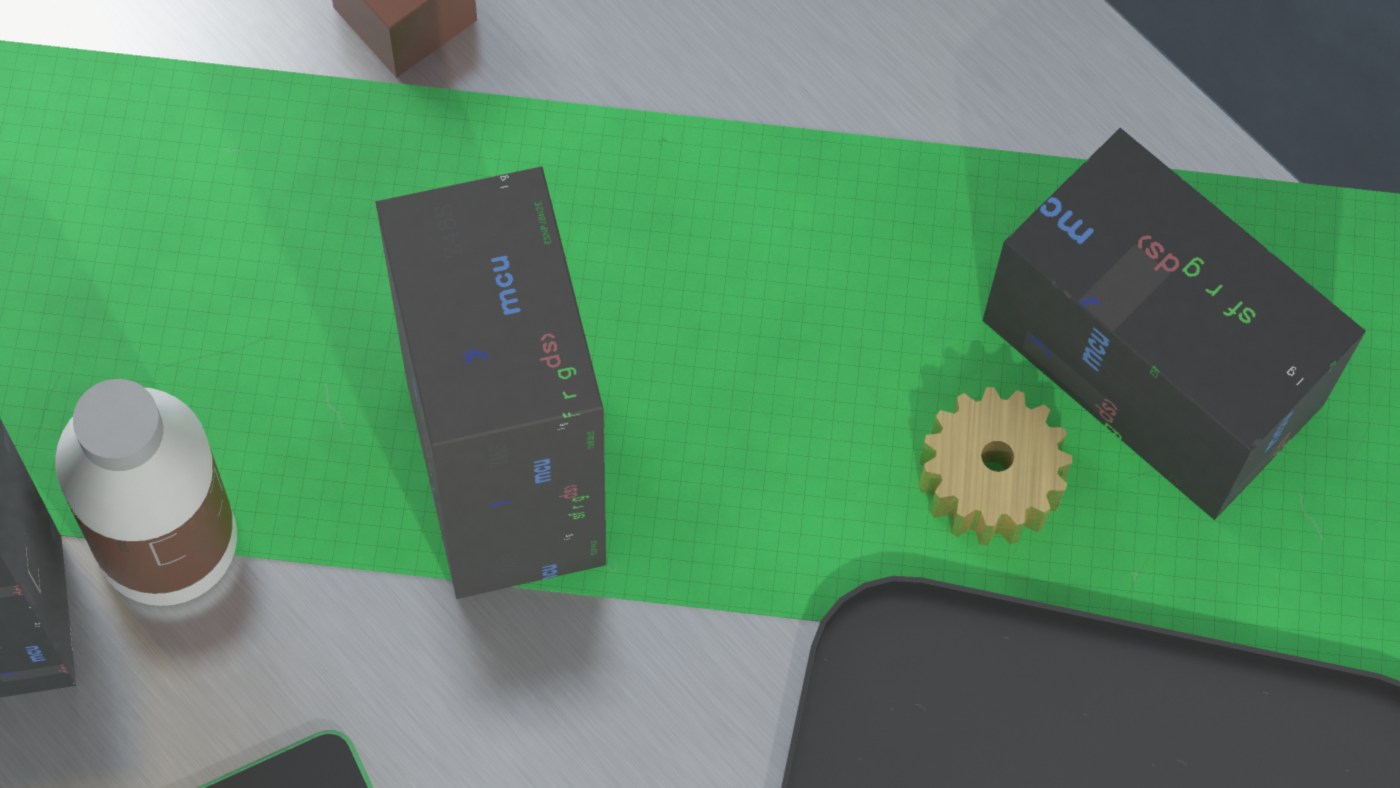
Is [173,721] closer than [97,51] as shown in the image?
Yes

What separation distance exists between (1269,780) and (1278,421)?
139mm

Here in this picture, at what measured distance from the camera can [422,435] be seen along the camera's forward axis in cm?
114.8

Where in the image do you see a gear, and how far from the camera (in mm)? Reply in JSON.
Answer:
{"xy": [1001, 444], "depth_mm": 1204}

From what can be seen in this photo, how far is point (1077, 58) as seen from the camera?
129.2 cm

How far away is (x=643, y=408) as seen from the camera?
4.029ft

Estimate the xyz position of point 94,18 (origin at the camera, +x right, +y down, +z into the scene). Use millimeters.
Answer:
(-253, -157, 1289)

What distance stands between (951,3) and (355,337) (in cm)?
29.0

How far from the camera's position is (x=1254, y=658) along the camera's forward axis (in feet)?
3.897

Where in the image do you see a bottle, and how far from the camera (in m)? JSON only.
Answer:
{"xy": [146, 493], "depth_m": 1.102}

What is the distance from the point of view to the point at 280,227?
4.114ft

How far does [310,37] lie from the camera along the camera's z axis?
4.226 feet

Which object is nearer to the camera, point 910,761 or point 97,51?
point 910,761

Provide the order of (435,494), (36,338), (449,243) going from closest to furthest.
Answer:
1. (449,243)
2. (435,494)
3. (36,338)

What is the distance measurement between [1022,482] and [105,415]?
1.158 feet

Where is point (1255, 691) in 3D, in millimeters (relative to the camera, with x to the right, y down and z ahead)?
(214, 115, 1187)

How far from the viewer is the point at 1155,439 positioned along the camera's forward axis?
1201mm

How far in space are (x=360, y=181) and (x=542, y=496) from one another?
0.211 meters

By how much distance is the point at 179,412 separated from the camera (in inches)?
44.03
